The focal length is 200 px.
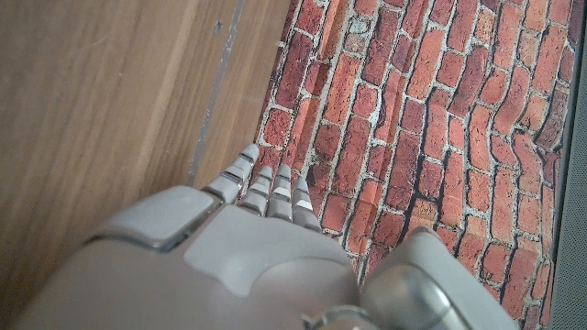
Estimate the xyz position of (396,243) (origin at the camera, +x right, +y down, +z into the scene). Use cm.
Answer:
(25.5, 16.9, 52.3)

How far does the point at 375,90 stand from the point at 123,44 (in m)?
0.548

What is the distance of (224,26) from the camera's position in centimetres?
22.2

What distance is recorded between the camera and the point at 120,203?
14.2cm

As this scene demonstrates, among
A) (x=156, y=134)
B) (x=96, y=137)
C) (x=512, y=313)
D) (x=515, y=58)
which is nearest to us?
(x=96, y=137)

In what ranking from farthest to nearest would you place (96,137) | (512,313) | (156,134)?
(512,313)
(156,134)
(96,137)

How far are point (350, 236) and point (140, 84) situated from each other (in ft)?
1.669

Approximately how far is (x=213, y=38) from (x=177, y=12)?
0.192ft

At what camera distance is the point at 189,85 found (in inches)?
7.33

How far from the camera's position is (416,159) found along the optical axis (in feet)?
1.735

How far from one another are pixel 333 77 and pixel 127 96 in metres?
0.494

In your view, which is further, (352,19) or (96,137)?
(352,19)

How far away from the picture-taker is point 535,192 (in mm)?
539

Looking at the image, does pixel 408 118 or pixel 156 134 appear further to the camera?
pixel 408 118

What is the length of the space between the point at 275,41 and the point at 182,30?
1.192 feet

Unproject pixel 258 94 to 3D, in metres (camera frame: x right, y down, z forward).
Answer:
(-0.084, -0.153, 0.435)

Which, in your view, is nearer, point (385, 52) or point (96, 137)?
point (96, 137)

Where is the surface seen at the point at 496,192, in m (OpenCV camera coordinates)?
(0.518, 0.050, 0.530)

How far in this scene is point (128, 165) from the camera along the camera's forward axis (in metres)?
0.140

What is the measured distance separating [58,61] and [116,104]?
0.032 m

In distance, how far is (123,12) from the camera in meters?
0.111

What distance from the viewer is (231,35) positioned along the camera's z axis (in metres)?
0.246

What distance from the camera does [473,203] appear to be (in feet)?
1.703
